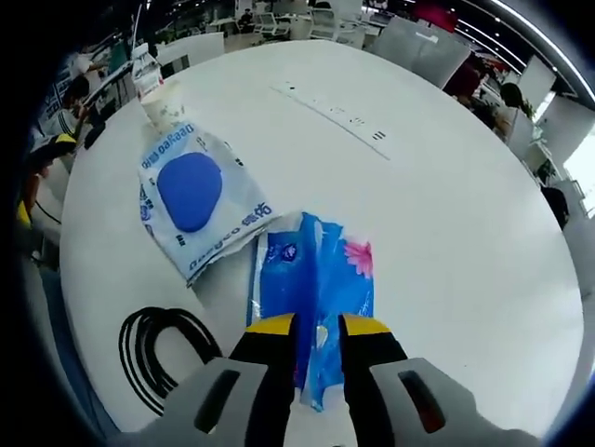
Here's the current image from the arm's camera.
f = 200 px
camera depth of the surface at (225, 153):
0.200 meters
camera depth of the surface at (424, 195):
0.231 meters
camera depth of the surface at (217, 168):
0.193 meters
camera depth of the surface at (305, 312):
0.128 meters
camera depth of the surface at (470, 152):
0.316 meters
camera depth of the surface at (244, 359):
0.063 meters
